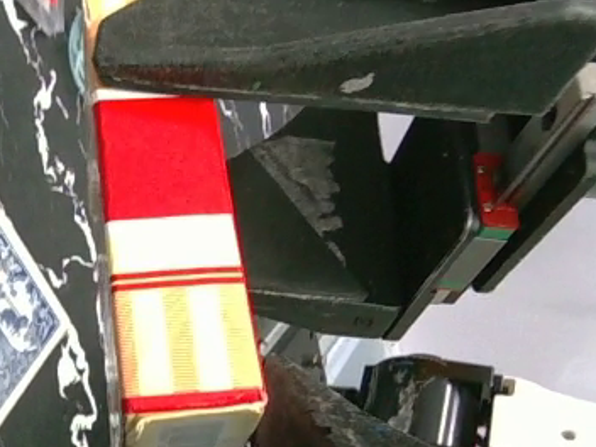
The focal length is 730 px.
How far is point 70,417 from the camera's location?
329 millimetres

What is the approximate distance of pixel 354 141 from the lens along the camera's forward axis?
220 mm

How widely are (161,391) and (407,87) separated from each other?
0.067 m

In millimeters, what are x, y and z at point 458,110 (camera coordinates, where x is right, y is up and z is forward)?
(26, 19, 138)

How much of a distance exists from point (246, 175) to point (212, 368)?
0.344ft

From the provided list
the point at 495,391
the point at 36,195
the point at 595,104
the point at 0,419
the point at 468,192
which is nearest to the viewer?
the point at 595,104

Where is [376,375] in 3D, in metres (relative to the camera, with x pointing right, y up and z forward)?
(0.045, -0.090, 0.449)

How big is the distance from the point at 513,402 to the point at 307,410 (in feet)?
1.121

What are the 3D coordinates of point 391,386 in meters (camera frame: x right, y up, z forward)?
(0.052, -0.094, 0.437)

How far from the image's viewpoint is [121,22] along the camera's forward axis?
0.411ft

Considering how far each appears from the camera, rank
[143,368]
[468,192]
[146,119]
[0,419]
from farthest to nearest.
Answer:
[0,419] → [468,192] → [146,119] → [143,368]

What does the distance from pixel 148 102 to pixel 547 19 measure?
62 mm

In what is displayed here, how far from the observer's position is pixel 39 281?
0.957 ft

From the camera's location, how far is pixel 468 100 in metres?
0.135

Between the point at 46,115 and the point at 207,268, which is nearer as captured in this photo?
the point at 207,268

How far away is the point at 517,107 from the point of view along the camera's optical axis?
13.7 centimetres

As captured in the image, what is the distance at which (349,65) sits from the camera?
12.7 cm

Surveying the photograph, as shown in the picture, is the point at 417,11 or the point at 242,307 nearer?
the point at 242,307

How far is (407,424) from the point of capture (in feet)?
1.377

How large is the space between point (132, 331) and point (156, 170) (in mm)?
28

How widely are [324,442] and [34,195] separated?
0.841 feet

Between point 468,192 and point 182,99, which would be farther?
point 468,192

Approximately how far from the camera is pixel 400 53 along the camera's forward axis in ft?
0.414
